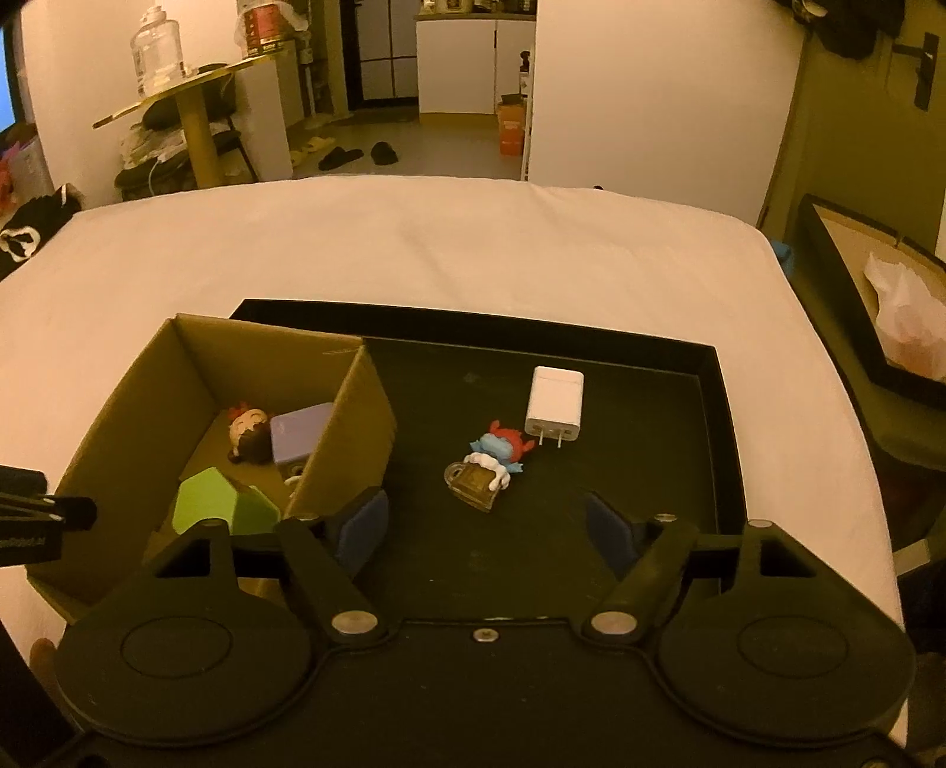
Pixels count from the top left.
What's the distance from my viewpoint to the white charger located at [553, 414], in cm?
28.2 cm
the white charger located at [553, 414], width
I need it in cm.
3.5 cm
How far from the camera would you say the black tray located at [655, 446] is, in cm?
28.7 cm
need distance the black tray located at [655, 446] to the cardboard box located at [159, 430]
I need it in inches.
13.2 in
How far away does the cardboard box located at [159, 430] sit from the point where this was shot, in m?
0.229 m
